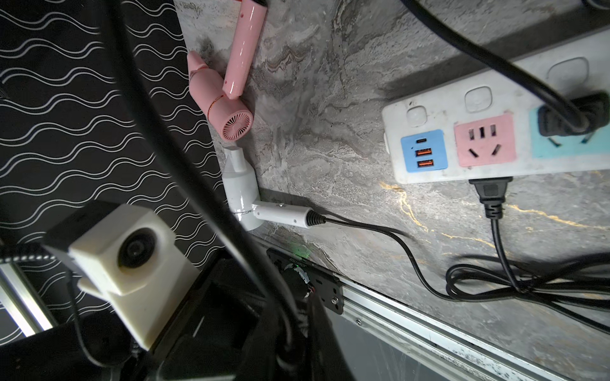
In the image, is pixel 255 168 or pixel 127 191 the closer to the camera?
pixel 255 168

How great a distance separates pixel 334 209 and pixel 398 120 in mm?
162

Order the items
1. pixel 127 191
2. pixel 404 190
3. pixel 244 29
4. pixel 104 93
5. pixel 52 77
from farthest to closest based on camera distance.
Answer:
pixel 127 191 > pixel 104 93 > pixel 52 77 > pixel 244 29 > pixel 404 190

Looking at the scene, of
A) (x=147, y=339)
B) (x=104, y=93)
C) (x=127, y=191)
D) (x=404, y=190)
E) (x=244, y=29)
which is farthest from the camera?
(x=127, y=191)

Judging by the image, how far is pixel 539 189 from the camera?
175 mm

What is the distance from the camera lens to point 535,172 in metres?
0.154

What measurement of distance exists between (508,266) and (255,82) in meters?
0.379

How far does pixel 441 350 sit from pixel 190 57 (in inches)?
22.71

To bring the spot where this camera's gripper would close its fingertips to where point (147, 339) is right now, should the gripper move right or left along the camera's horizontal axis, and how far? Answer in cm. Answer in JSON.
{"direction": "left", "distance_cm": 8.2}

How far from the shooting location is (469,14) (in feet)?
0.553

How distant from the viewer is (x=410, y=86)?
0.690 ft

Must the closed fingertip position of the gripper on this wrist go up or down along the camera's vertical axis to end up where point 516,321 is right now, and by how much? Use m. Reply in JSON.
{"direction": "down", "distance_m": 0.077}

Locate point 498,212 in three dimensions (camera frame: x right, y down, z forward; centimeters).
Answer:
(17.7, 2.1, 18.6)

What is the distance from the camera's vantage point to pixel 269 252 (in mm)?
490

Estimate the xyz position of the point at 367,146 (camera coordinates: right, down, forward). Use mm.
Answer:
(88, -46, 261)

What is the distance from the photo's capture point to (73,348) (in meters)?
0.150

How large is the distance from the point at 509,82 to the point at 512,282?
160 millimetres

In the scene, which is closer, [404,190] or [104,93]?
[404,190]

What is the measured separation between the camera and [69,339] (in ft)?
0.497

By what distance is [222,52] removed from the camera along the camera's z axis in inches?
15.18

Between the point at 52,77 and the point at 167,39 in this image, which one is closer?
the point at 52,77

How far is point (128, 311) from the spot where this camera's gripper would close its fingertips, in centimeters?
8.7

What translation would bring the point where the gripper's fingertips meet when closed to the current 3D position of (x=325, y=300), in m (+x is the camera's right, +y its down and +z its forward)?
(0.056, 0.153, 0.314)

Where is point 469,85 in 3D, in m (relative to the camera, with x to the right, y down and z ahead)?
(0.131, -0.071, 0.160)

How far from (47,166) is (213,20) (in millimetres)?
383

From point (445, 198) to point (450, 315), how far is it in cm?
14.5

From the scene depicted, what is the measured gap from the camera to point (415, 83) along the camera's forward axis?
0.207 m
